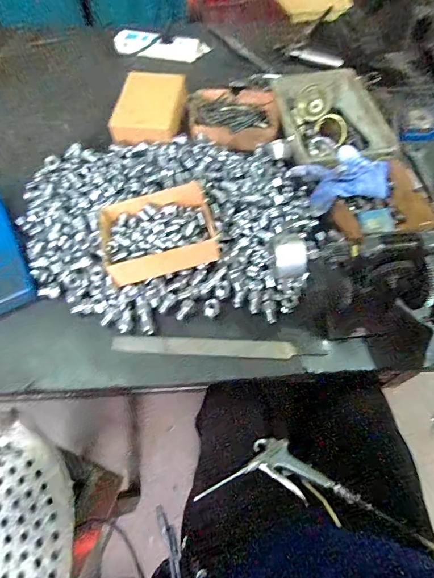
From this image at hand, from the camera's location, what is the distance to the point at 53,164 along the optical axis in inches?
25.19

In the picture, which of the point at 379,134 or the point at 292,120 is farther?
the point at 292,120

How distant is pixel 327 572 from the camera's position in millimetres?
446

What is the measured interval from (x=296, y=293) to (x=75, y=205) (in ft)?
1.288

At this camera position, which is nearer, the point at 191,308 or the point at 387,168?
the point at 191,308

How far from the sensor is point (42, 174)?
631 mm

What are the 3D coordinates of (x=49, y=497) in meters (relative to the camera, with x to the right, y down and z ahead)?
(-0.218, 0.272, 0.449)

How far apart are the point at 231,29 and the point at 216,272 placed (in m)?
1.837

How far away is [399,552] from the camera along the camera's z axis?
17.37 inches

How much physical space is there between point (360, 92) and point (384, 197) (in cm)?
25.7

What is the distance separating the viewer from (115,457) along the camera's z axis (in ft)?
3.047

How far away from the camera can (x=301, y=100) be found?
74.4 centimetres

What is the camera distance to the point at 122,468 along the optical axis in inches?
36.31

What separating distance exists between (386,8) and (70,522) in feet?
4.049

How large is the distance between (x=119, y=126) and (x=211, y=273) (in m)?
0.352

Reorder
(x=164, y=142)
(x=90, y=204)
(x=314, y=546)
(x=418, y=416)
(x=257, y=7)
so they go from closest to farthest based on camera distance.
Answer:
(x=314, y=546)
(x=90, y=204)
(x=164, y=142)
(x=418, y=416)
(x=257, y=7)

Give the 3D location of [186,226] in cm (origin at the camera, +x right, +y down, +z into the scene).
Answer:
(-4.5, -9.0, 49.5)

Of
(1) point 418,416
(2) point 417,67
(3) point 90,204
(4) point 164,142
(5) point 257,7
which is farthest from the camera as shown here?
(5) point 257,7

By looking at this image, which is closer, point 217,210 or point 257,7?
point 217,210

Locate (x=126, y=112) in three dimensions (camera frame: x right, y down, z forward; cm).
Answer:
(-17.4, -33.8, 66.0)

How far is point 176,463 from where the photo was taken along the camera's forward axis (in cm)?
93.3

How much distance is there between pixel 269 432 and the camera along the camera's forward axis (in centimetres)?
57.9

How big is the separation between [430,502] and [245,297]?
940 millimetres
